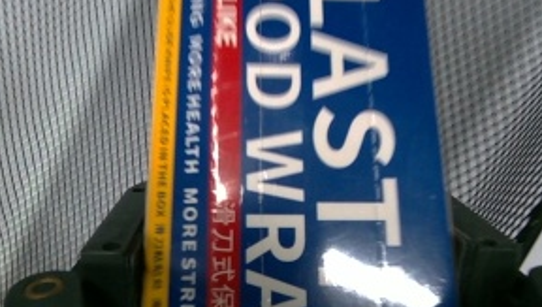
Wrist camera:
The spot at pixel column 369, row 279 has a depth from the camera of 7.1 centimeters.
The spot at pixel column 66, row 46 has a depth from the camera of 19.4 centimeters.
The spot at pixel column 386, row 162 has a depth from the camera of 7.6 centimeters.
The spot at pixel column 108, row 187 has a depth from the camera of 18.6 centimeters.
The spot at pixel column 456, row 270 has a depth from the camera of 7.5 centimeters.
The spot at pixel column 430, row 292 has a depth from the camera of 7.1 centimeters.
